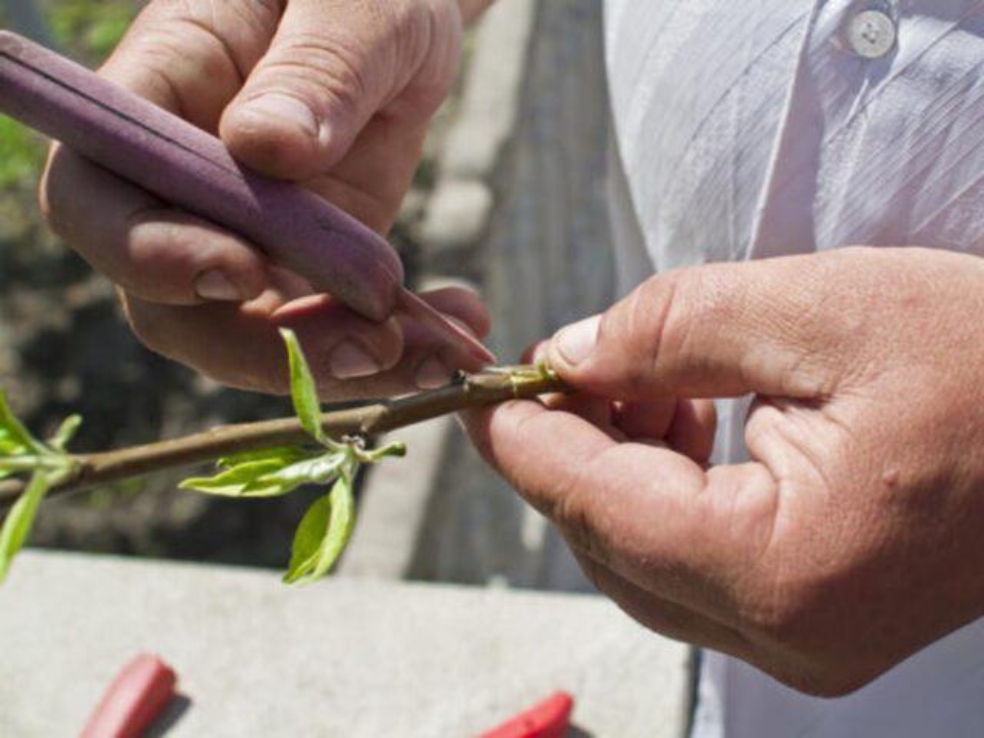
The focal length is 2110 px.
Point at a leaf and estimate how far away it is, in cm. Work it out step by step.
Pixel: (269, 474)
Edge pixels: (180, 486), (348, 458)
Size in pixels = √((348 - 180)² + (486 - 458)²) = 170 px
True size ≈ 3.5 cm
Depth = focal length × true size / size in pixels = 2110 × 3.5 / 170 = 43.4 cm
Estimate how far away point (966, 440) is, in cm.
45.5
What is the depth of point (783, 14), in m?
0.507
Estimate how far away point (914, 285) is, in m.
0.467
